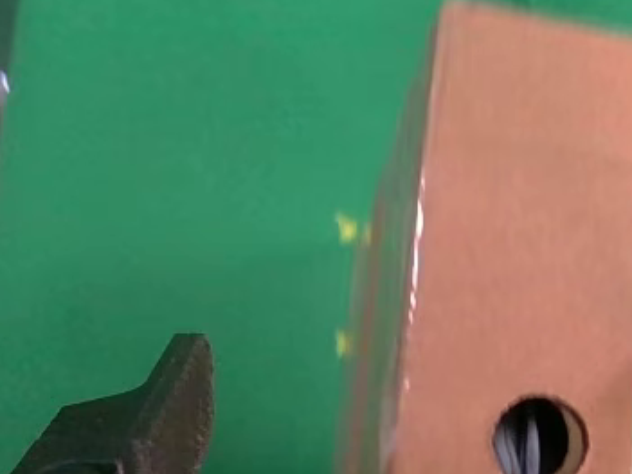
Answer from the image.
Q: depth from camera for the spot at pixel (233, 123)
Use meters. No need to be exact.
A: Approx. 0.42 m
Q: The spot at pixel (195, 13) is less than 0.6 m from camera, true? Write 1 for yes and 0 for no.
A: 1
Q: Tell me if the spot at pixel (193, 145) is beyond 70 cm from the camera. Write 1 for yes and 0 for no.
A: 0
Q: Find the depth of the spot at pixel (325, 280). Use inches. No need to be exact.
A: Approx. 16 in
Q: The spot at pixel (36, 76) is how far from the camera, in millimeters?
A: Approx. 429 mm
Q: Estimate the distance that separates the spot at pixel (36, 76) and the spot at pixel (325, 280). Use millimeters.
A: Approx. 180 mm
